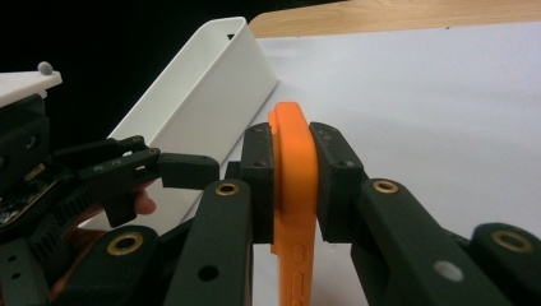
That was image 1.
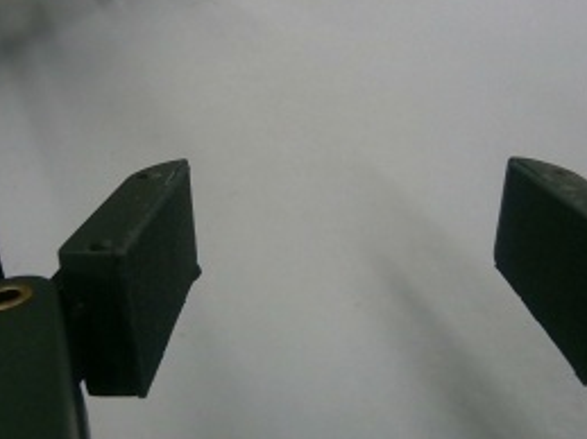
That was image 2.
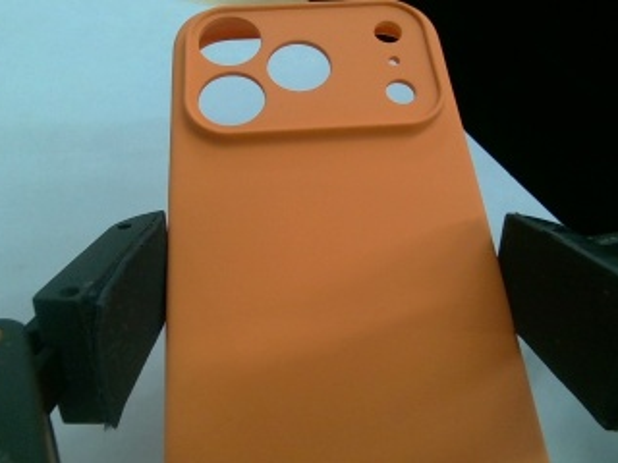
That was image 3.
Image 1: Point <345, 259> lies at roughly 0.21 m from the camera.
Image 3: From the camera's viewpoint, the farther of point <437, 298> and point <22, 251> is point <22, 251>.
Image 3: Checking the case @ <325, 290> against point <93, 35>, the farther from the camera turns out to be point <93, 35>.
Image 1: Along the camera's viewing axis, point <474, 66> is 0.25 m out.
